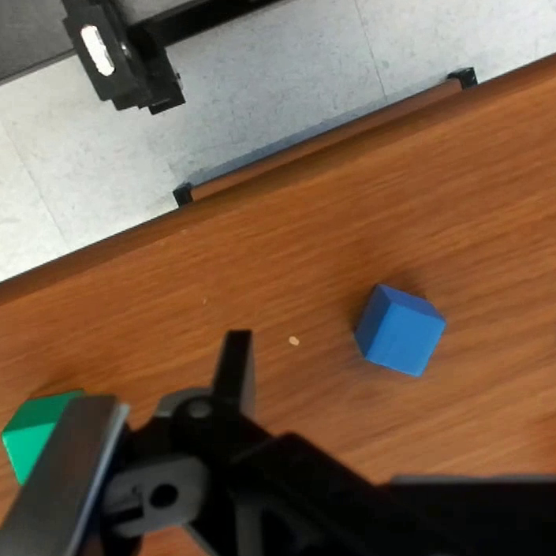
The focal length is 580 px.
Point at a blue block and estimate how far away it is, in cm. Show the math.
Position in the image: (400, 328)
Edges: (362, 316), (435, 346)
Apparent size = sqrt((435 - 362)**2 + (346 - 316)**2) = 79 px
Real size ~ 3.7 cm
Distance from the camera = focal length * real size / apparent size = 580 * 3.7 / 79 = 27.2 cm
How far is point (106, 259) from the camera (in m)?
0.272
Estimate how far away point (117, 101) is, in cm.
24.7
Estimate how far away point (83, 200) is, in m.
1.019
